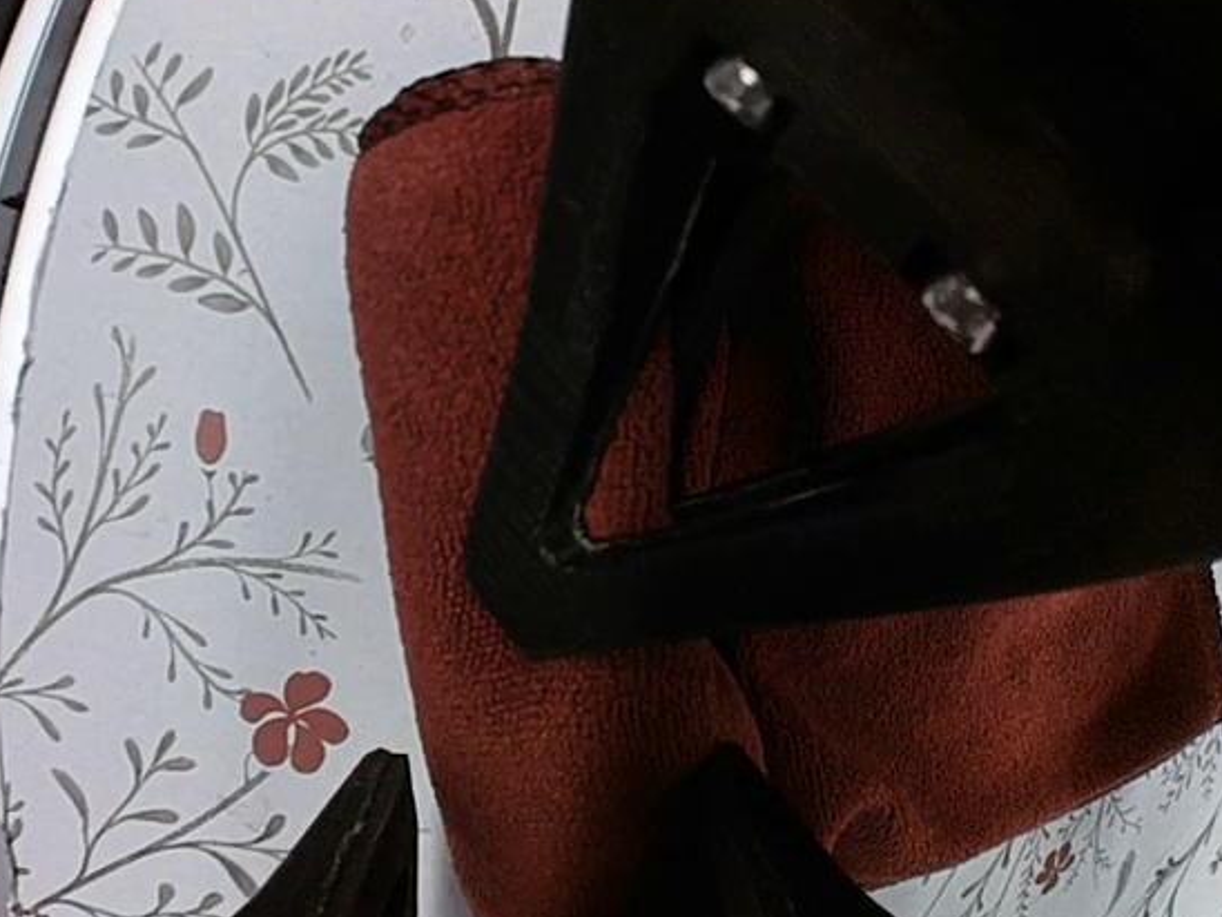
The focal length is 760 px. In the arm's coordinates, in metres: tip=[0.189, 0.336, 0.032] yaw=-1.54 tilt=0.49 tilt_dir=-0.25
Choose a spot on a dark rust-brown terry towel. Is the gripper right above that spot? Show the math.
Dark rust-brown terry towel: pixel (926, 737)
Going straight down, the gripper lands at: (550, 780)
Offset right in the image ≈ 0.069 m
Offset up in the image ≈ -0.009 m, ignoring height (the point only appears above the landing spot because of the viewpoint)
Image right, in the arm's axes = (cos(yaw), sin(yaw)) = (cos(-1.54), sin(-1.54)) = (0.031, -1.000)
Image up, in the arm's axes = (-sin(yaw), cos(yaw)) = (1.000, 0.031)
Move = offset right · image right + offset up · image up = 0.069 · (0.031, -1.000) + (-0.009) · (1.000, 0.031) = (-0.007, -0.069) m
Target = tip + move = (0.189, 0.336) + (-0.007, -0.069) = (0.182, 0.267) m
Length of the move = √((-0.007)² + (-0.069)²) = 0.069 m
Lined up (within 0.02 m)? 0.069 ≥ 0.02, so no
